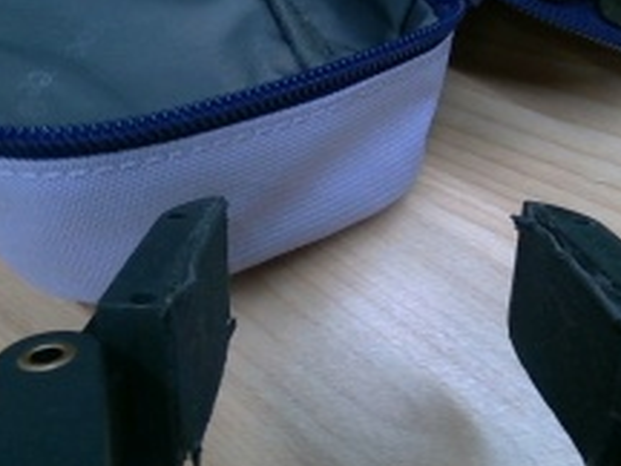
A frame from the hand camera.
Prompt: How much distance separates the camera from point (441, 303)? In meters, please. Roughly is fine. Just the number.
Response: 0.13

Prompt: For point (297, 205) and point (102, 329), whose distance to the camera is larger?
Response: point (297, 205)

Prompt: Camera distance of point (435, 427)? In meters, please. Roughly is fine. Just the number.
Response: 0.12

